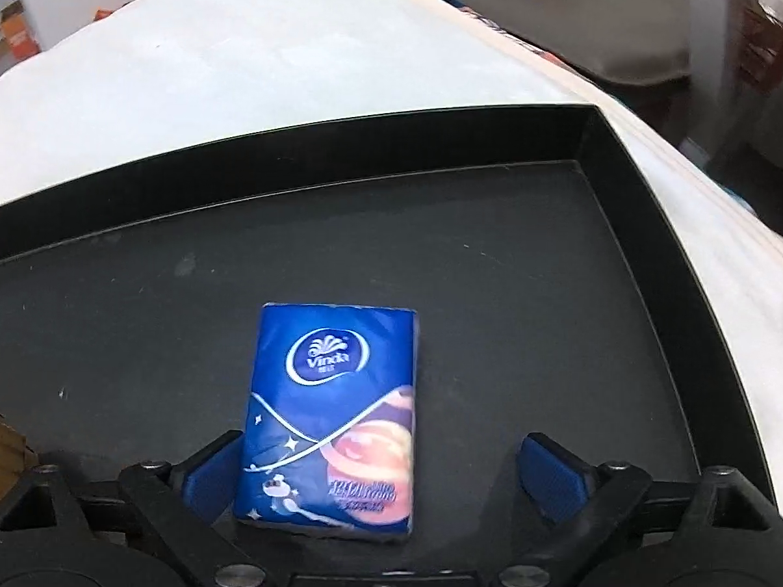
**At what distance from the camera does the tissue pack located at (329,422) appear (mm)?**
Depth: 114 millimetres.

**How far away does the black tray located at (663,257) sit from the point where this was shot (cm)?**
Estimated at 14.7 centimetres.

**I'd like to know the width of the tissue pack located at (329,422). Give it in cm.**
Somewhere near 4.2 centimetres.

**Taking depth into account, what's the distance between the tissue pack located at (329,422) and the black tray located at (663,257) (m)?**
Roughly 0.124 metres in a straight line.

